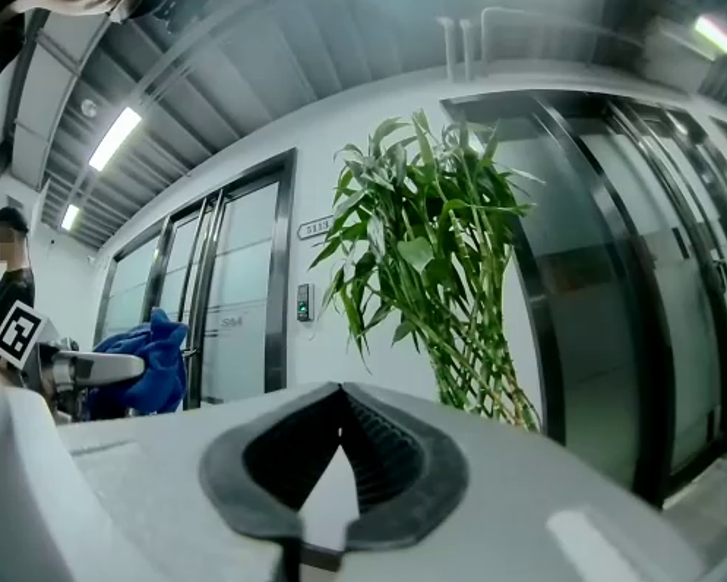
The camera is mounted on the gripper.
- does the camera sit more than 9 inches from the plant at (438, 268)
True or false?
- true
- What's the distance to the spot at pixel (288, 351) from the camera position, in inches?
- 41.3 inches
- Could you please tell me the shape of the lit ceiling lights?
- Long and rectangular
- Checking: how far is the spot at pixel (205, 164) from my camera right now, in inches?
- 78.2 inches
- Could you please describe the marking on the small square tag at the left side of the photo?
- It has a black-and-white, blocky square pattern, like a visual marker.
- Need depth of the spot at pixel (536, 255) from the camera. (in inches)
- 35.6 inches
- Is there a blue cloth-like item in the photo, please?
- Yes, there is a crumpled blue cloth-like item on the left.
